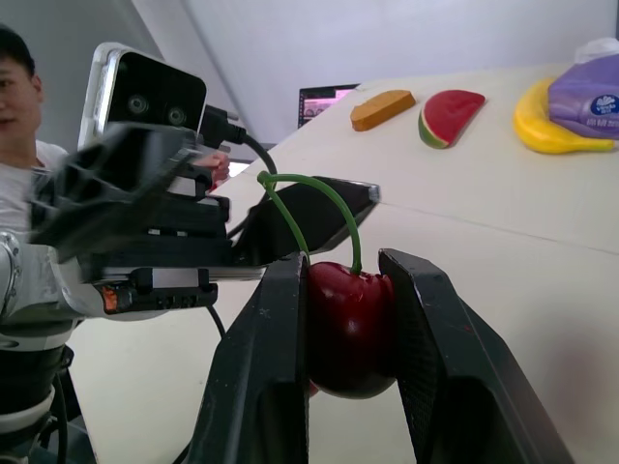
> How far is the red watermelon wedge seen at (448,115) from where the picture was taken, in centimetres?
53 cm.
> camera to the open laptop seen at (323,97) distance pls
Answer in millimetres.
1083 mm.
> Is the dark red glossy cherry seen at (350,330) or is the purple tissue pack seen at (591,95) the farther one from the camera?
The purple tissue pack.
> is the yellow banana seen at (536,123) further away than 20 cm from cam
Yes.
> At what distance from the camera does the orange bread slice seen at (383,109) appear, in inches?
26 in.
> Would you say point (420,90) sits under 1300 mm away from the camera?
Yes.
